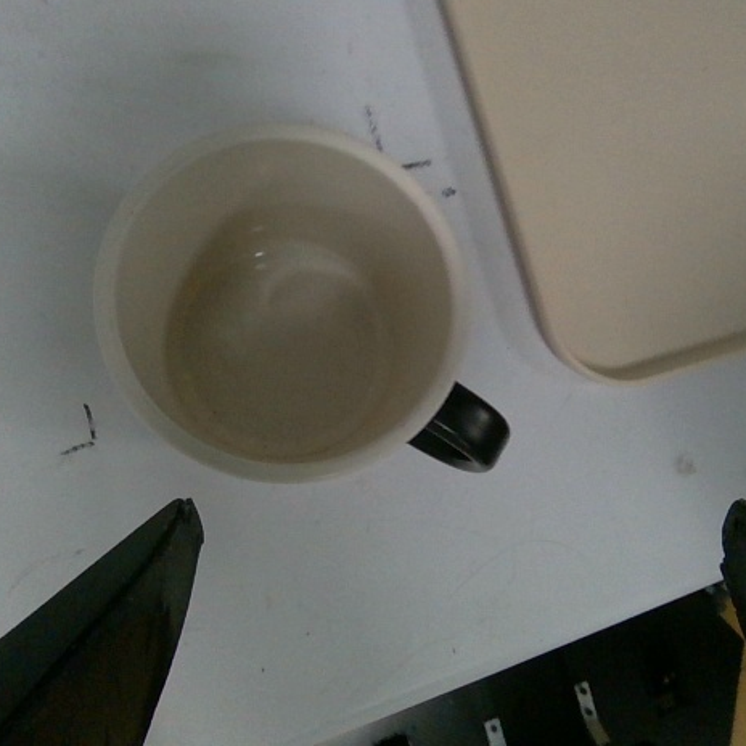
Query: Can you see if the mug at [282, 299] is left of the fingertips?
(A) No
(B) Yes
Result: (B)
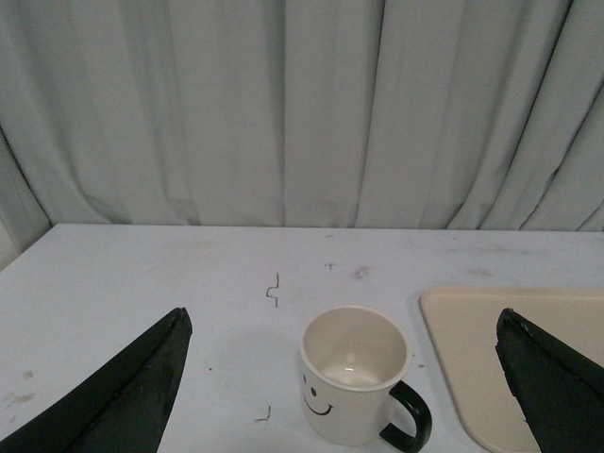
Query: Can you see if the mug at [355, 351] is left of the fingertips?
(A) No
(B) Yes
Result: (A)
